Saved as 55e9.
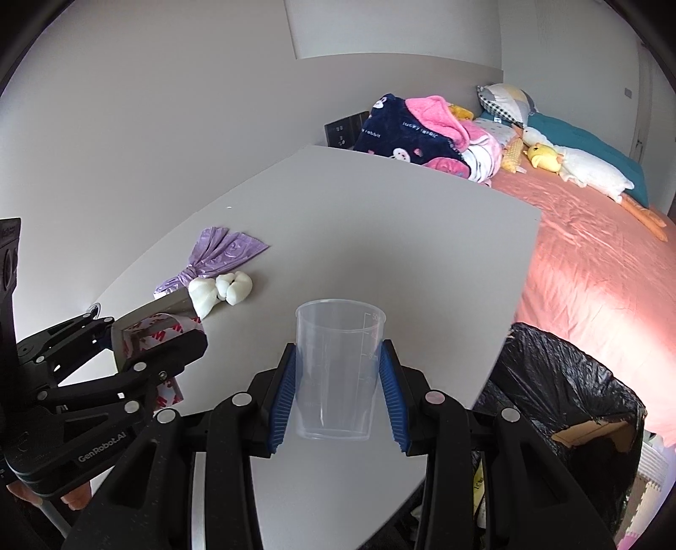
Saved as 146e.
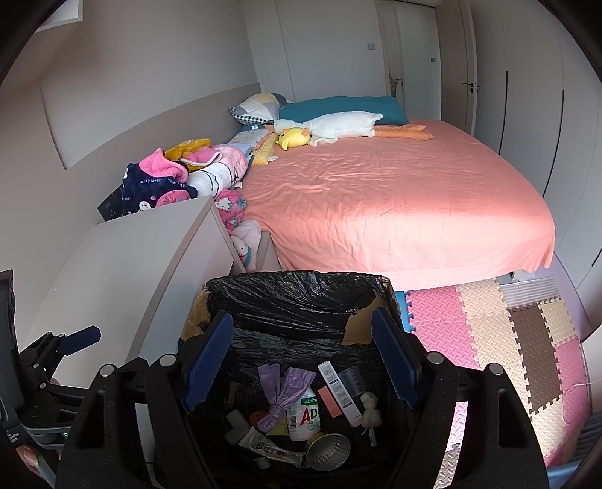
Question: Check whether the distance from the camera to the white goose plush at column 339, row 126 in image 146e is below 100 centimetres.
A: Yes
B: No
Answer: B

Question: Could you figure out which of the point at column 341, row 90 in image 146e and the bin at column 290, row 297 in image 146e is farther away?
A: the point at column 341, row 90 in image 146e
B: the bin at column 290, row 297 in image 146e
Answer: A

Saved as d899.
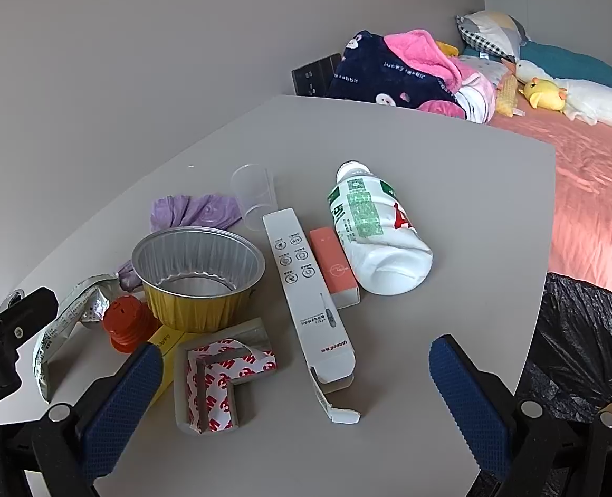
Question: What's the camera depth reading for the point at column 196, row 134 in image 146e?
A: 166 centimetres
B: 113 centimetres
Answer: B

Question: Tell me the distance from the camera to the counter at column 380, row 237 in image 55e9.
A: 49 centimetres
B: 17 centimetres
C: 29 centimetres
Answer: C

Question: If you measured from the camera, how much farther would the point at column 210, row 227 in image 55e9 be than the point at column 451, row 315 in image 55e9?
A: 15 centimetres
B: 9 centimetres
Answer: A

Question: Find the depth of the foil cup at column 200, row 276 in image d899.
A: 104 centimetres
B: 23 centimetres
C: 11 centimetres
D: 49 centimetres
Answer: B

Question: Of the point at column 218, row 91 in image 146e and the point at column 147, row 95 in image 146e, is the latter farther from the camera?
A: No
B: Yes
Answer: A

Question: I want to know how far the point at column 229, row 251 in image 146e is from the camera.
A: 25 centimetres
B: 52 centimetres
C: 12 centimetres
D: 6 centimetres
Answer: B

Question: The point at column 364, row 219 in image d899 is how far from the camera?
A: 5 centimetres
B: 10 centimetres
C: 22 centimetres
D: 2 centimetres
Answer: C

